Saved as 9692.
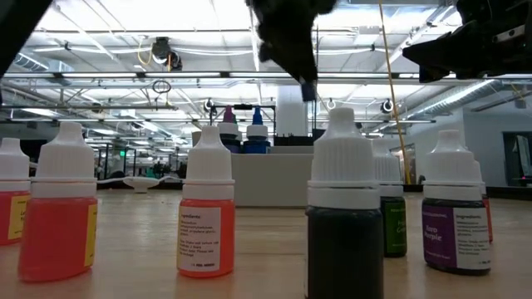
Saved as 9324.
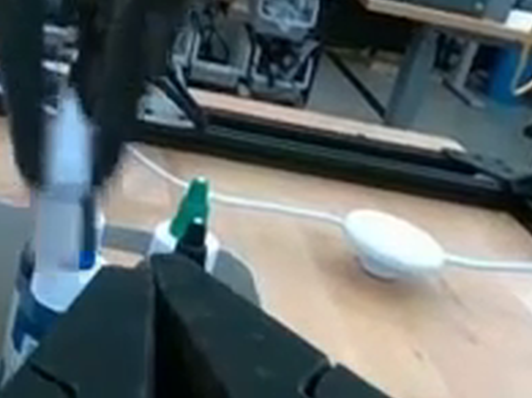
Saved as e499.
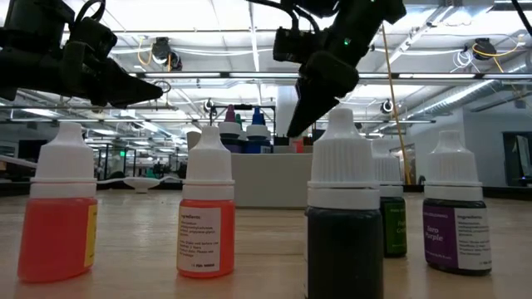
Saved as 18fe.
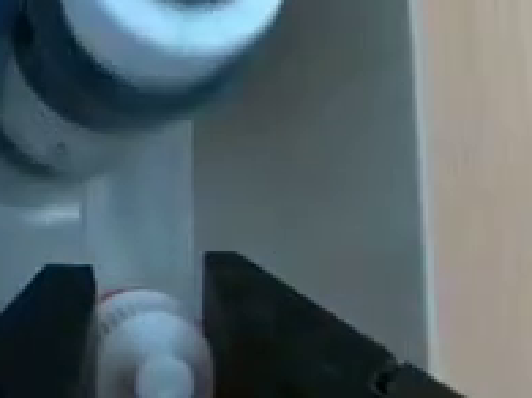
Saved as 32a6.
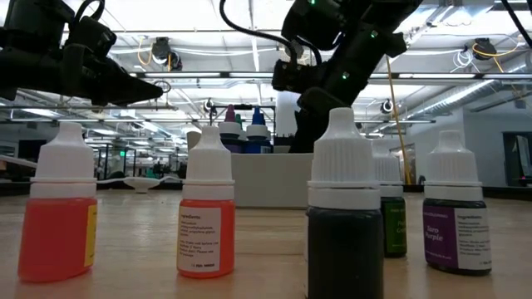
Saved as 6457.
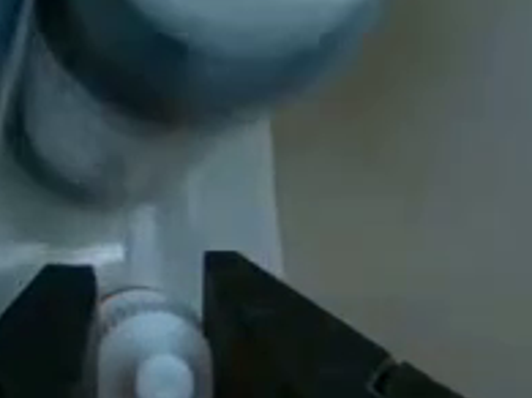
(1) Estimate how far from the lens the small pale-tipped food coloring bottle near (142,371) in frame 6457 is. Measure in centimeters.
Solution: 9.3
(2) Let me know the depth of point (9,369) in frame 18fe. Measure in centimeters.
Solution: 7.2
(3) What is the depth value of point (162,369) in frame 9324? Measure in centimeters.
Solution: 8.9
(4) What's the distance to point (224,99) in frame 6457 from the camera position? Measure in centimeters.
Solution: 8.8
